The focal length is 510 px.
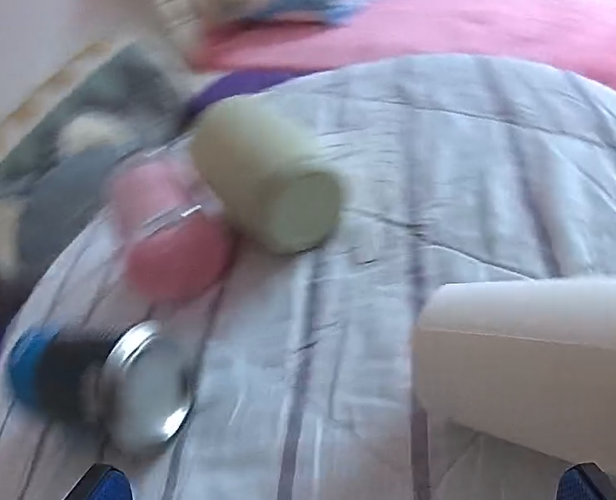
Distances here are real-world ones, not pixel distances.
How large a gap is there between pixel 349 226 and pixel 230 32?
3.767 ft

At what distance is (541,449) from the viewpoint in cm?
14.1

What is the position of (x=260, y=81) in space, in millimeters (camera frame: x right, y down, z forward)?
(-90, -319, 932)

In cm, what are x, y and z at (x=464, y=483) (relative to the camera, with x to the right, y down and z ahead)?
(5.8, 8.6, 17.0)

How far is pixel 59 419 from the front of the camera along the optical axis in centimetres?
24.3

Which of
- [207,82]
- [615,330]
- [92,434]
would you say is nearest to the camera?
[615,330]

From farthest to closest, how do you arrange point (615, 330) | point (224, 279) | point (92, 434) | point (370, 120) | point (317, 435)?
1. point (370, 120)
2. point (224, 279)
3. point (92, 434)
4. point (317, 435)
5. point (615, 330)

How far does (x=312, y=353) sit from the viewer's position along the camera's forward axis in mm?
248

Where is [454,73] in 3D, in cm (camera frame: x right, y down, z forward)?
(11.3, -14.4, 38.3)

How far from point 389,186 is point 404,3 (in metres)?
0.806

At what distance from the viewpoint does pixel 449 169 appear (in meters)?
0.298

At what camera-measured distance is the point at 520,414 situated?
0.142m

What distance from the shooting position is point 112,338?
235 millimetres

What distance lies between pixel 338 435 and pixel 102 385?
0.366ft

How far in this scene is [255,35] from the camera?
1189 mm

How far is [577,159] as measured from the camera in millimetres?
256

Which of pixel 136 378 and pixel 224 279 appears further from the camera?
pixel 224 279

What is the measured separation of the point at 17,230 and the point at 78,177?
15.4cm

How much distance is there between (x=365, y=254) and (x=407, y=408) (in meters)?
0.101

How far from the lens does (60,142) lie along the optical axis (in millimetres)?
907

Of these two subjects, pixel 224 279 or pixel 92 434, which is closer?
pixel 92 434

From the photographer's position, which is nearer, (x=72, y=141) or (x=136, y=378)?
(x=136, y=378)

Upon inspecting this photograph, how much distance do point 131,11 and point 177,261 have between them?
109.4 cm
